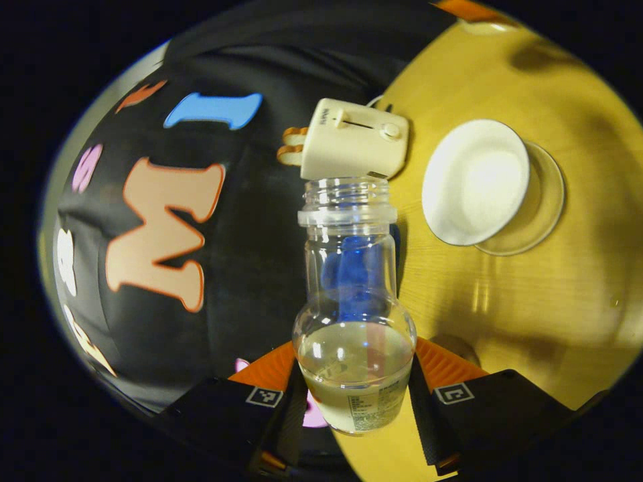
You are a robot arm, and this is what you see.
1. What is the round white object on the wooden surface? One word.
Bowl
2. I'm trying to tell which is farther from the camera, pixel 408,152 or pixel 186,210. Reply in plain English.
Pixel 186,210 is deeper.
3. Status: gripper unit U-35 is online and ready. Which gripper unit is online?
Unit U-35
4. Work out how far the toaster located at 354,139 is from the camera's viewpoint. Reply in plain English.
28.3 cm, roughly.
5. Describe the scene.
A gripper with black and orange fingers holds a clear bottle with some pale liquid in it. Behind it are a wooden surface with a white bowl and a small cream kitchen appliance. Colorful letter shapes lie on a black cloth to the left.
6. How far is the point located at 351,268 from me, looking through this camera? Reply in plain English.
That's 8.5 cm.
